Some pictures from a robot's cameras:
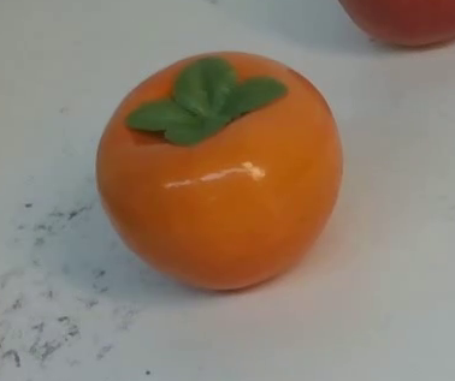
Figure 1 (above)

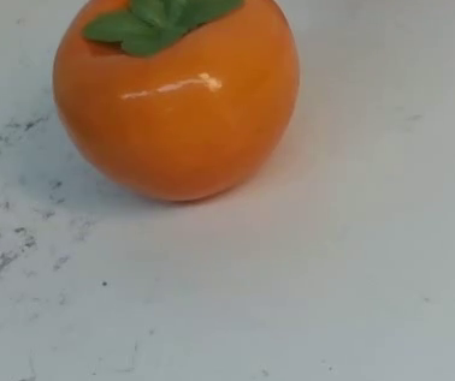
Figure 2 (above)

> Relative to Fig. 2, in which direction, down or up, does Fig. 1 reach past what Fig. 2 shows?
up
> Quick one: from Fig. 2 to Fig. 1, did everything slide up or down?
down
